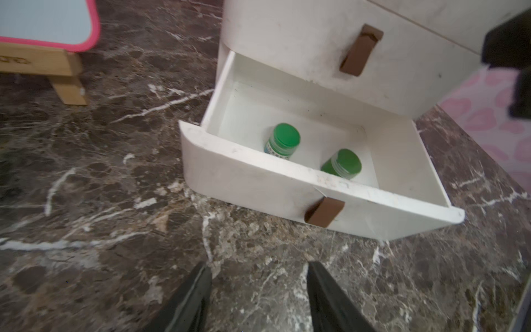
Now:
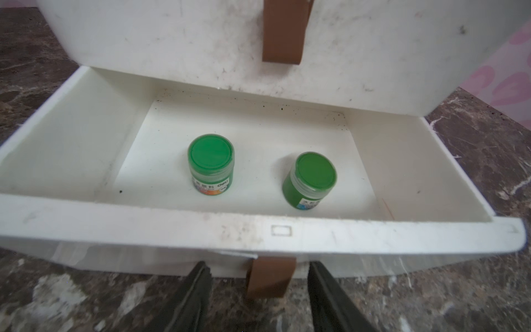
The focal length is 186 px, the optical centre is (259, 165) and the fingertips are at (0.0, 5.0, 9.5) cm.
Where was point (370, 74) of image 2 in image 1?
[390, 88]
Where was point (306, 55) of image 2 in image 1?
[363, 72]
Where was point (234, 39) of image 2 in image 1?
[326, 56]
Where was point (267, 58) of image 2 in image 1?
[342, 70]
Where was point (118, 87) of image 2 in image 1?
[236, 68]
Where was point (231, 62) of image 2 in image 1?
[319, 68]
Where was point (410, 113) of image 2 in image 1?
[406, 115]
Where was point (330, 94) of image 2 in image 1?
[365, 96]
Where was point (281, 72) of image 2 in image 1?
[343, 78]
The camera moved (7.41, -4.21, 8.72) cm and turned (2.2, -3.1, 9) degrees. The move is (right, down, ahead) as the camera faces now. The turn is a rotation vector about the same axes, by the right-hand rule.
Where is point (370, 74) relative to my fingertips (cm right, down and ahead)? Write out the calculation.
Match in image 1: (390, 88)
Lens distortion: small, but non-square pixels can throw off triangulation
Depth by eye ≈ 11.3 cm
Right of the camera ≈ 6.8 cm
Down from the camera ≈ -5.2 cm
Offset = (right, down, depth) − fingertips = (6.8, -5.2, 11.3) − (0.0, 5.0, 9.5) = (6.8, -10.2, 1.8) cm
Is that point where the fingertips would close? no
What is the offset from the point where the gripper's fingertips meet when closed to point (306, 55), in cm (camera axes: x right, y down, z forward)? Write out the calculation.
Match in image 1: (363, 72)
Lens distortion: small
Without the rotation = (363, 72) rotated by (-2.2, 3.1, -9) degrees = (359, 62)
Shift in x = 359 − 306 = 53 px
Pixels from centre = 359 − 259 = 100 px
Depth = (focal length × move right − pixels from centre × move ahead) ÷ shift = (186 × 7.41 − 100 × 8.72) ÷ 53 = (1378.26 − 872) ÷ 53 = 506.26 ÷ 53 = 9.6 cm
Right of the camera ≈ 2.4 cm
Down from the camera ≈ -5.3 cm
Offset = (right, down, depth) − fingertips = (2.4, -5.3, 9.6) − (0.0, 5.0, 9.5) = (2.4, -10.3, 0.1) cm
Is that point where the fingertips would close? no
